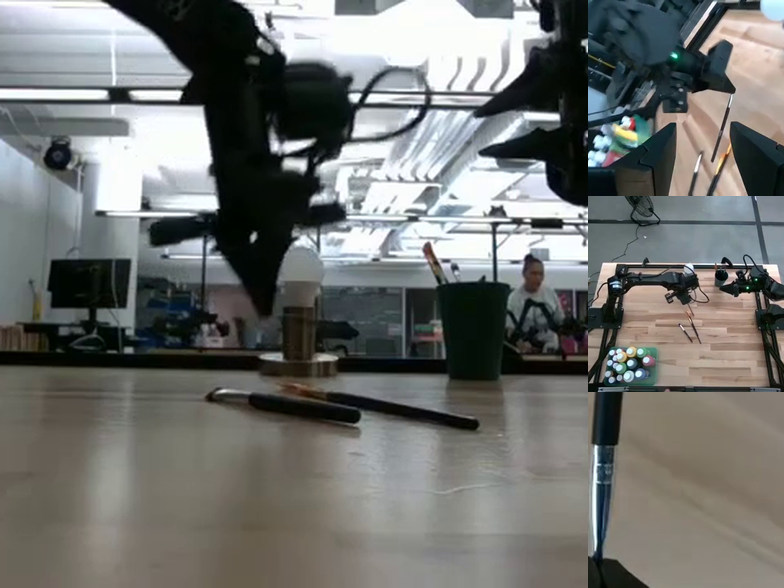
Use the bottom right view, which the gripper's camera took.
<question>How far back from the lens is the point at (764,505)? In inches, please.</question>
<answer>The estimated depth of the point at (764,505) from the camera is 6.6 in.</answer>
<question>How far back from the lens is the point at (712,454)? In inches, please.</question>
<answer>The estimated depth of the point at (712,454) from the camera is 6.3 in.</answer>
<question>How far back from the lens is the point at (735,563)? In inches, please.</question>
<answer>The estimated depth of the point at (735,563) from the camera is 6.9 in.</answer>
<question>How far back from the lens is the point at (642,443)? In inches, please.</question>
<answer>The estimated depth of the point at (642,443) from the camera is 6.2 in.</answer>
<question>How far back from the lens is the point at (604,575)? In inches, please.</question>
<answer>The estimated depth of the point at (604,575) from the camera is 3.6 in.</answer>
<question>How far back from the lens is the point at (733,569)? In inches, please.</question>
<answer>The estimated depth of the point at (733,569) from the camera is 7.0 in.</answer>
